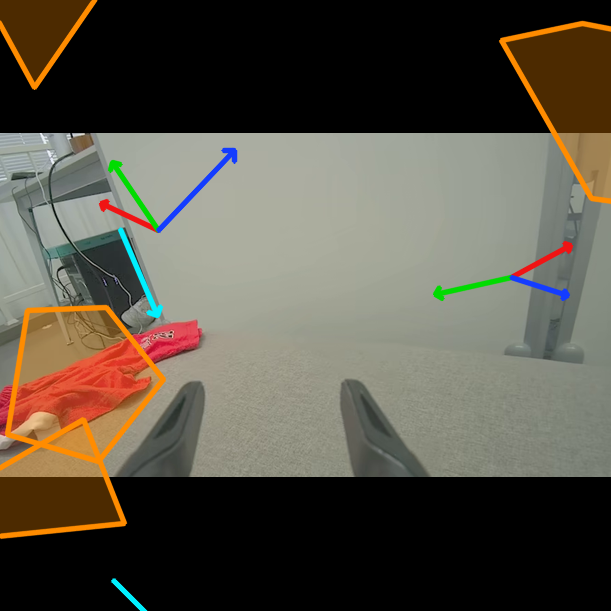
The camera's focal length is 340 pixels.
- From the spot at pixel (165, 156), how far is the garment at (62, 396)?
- 65.6 centimetres
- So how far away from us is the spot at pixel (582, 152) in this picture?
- 49.8 centimetres
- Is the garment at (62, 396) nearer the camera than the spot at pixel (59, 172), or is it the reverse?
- the garment at (62, 396)
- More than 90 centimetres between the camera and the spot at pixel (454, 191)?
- no
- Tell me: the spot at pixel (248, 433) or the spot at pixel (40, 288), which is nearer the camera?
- the spot at pixel (248, 433)
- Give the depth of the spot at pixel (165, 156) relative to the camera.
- 81.2 centimetres
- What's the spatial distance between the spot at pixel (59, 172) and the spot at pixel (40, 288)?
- 129.2 centimetres
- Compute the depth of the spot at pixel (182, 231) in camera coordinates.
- 88.0 centimetres
